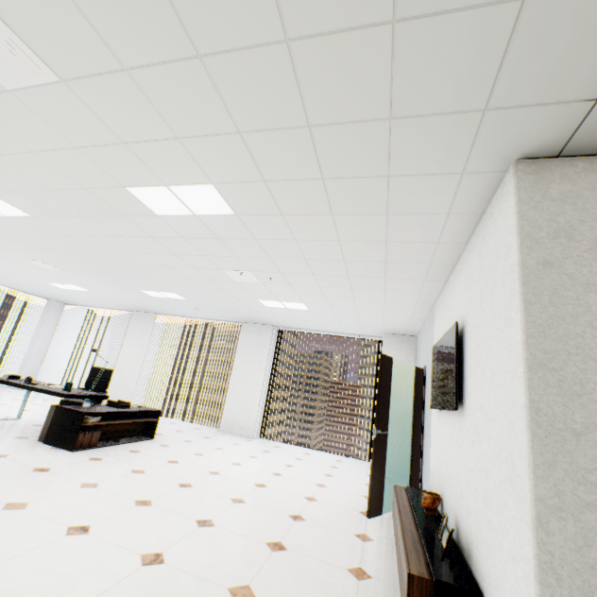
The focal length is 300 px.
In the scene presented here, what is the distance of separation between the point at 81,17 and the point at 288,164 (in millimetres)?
1348

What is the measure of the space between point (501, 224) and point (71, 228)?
16.4ft

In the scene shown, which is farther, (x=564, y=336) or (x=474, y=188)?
(x=474, y=188)

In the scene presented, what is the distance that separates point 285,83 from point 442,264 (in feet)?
8.47

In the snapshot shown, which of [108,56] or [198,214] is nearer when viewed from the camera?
[108,56]

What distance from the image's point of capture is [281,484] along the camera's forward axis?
14.9ft

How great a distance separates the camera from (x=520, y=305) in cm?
169

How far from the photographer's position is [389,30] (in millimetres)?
1383

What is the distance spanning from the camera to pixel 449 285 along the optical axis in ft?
12.3

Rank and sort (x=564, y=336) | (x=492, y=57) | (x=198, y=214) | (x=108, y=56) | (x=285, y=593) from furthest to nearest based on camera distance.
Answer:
(x=198, y=214), (x=285, y=593), (x=108, y=56), (x=564, y=336), (x=492, y=57)

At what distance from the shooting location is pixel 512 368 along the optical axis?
172cm

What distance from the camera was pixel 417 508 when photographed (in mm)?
3267

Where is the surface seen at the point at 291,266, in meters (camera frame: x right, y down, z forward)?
(-0.10, -0.44, 4.24)

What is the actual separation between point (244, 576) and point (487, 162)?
11.2ft

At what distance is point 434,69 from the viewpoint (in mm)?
1509

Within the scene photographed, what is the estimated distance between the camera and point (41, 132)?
7.91 ft

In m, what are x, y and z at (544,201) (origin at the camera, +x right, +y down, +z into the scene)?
(1.48, -0.58, 1.82)

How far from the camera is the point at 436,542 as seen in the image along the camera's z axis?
2.49m

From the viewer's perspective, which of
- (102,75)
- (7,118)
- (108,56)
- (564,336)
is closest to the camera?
(564,336)

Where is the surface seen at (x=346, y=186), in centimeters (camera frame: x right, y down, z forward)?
(39, -91, 245)

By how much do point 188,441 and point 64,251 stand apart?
4.32 metres

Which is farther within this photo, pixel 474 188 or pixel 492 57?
pixel 474 188

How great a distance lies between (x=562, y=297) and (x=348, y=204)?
65.0 inches
